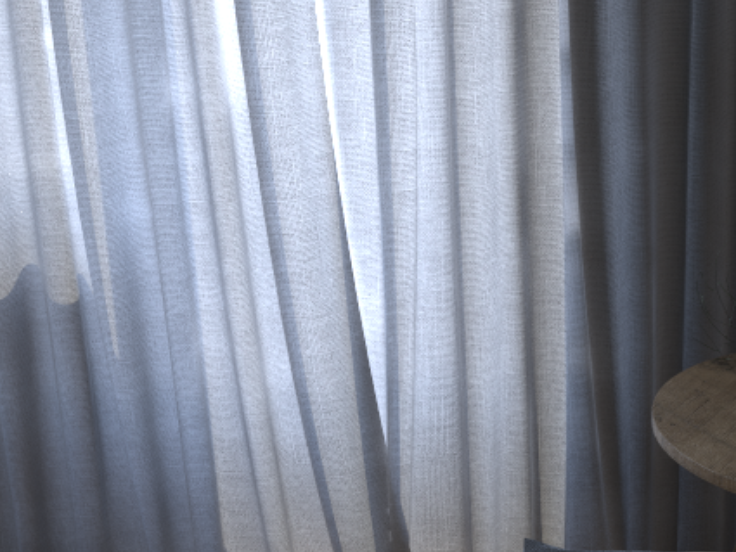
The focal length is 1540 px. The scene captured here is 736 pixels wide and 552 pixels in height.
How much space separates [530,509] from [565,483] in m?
0.10

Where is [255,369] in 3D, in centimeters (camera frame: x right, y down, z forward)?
(-22, 18, 292)

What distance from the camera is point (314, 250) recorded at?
2.86m

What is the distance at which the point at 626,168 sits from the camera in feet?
9.42

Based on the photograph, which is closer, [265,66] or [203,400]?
[265,66]

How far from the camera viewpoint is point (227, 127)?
110 inches

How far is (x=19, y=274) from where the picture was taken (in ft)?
9.66

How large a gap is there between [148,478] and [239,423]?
216mm

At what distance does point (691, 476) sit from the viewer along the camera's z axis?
3056mm

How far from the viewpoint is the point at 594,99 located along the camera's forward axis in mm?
2784

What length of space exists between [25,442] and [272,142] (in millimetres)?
798

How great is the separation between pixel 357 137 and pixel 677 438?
0.90 metres

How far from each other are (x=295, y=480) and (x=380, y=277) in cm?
45

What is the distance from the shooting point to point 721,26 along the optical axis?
275 cm

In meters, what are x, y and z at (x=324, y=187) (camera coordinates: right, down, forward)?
(-0.08, -0.16, 2.86)

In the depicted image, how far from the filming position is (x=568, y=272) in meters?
2.94

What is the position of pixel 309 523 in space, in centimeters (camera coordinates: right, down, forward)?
(-12, 50, 309)

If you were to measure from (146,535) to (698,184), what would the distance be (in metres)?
1.27

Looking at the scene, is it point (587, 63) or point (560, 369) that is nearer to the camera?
point (587, 63)

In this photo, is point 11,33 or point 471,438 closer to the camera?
point 11,33

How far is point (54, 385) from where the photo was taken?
3021 millimetres
